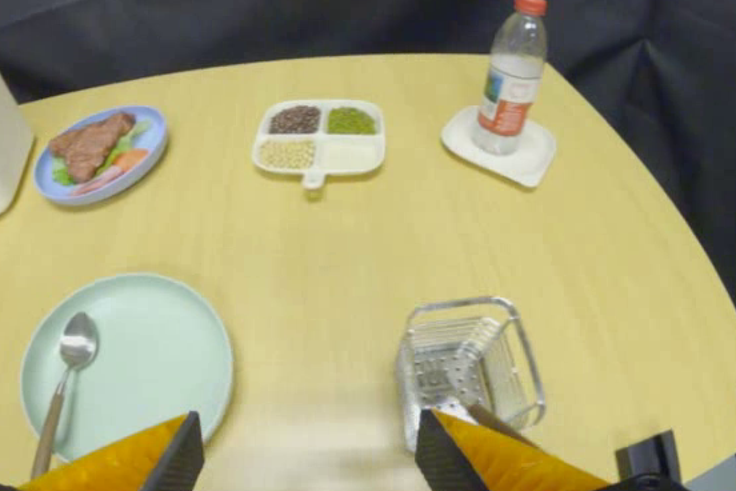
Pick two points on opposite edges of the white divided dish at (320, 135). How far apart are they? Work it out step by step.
Physical size ≈ 16.2 cm
Edges: (254, 145), (384, 145)
Size in the image = 384 − 254 = 130 px
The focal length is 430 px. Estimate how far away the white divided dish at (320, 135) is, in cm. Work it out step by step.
Distance = focal length × physical size / size in the image = 430 × 16.2 / 130 = 53.6 cm
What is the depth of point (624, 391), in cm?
27.7
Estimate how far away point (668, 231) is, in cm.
39.9
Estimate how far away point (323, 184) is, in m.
0.489
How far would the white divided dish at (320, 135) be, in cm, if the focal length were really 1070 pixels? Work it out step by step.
Distance = focal length × physical size / size in the image = 1070 × 16.2 / 130 = 133.3 cm
